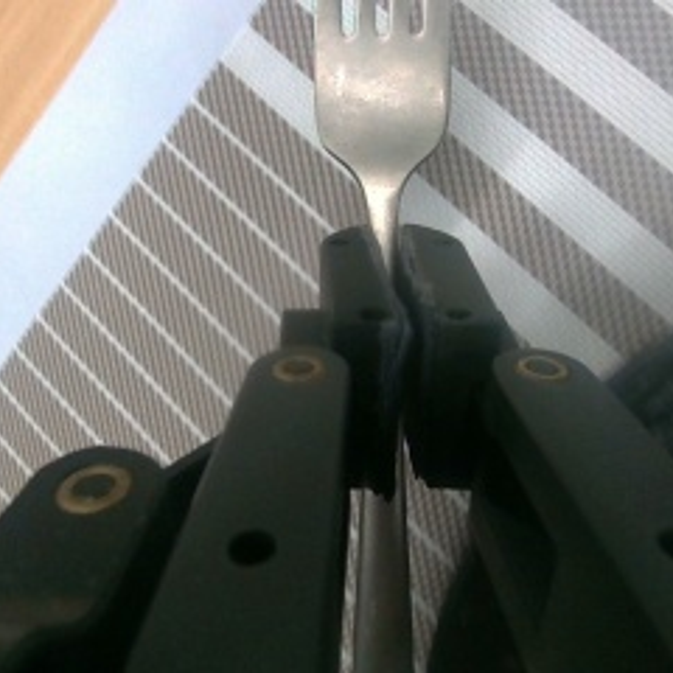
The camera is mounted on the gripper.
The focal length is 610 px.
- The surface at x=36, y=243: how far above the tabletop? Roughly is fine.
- It's 0 inches up.
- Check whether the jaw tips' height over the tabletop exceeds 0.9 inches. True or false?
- True.
